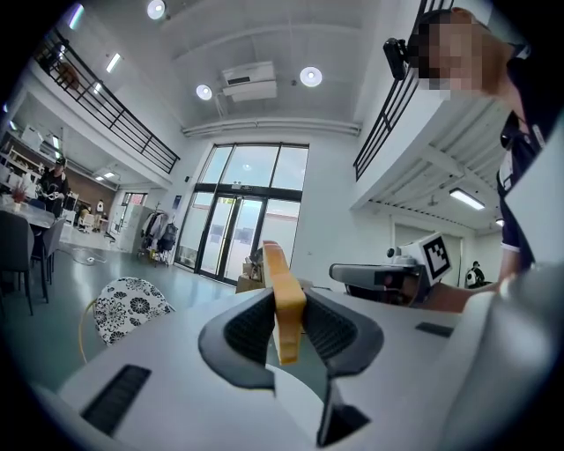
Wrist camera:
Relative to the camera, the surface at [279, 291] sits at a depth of nine centimetres.
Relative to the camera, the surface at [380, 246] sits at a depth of two hundred sixty-nine centimetres.
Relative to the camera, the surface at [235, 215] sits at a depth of three hundred fifty centimetres.
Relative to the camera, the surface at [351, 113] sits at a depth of three hundred seven centimetres.
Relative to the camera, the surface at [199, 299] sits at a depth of one hundred ninety-nine centimetres.
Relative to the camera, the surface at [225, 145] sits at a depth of four hundred twenty-one centimetres.
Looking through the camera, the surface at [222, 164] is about four hundred two centimetres away.
